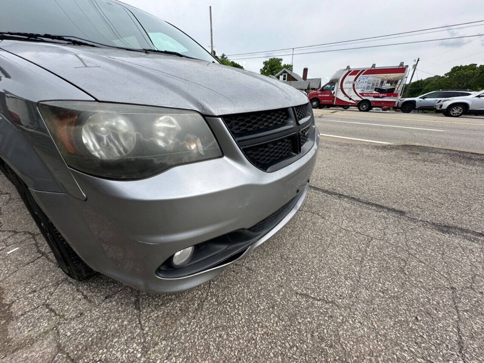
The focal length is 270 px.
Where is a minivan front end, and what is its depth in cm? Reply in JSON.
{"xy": [194, 204], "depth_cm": 94.1}
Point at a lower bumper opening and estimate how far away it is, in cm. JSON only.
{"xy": [226, 245], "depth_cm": 102.5}
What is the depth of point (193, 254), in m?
1.01
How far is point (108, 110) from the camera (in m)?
0.93
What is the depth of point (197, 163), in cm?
96.3
